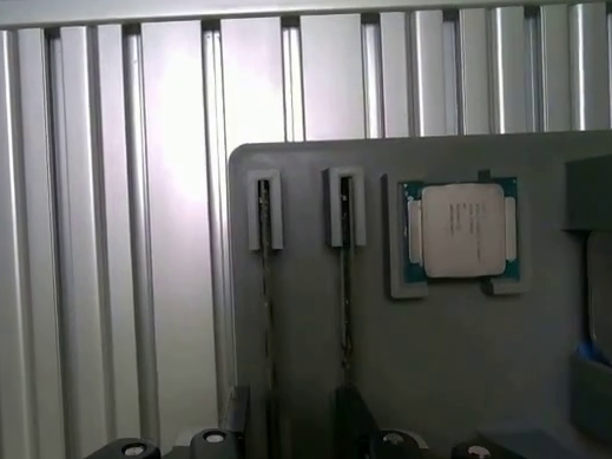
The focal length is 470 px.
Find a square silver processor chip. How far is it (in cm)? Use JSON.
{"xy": [464, 227], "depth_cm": 20.9}
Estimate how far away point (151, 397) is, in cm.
23.7
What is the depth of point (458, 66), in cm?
23.1
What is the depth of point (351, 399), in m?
0.123
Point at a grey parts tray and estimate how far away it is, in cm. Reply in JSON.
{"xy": [464, 356], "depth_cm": 22.4}
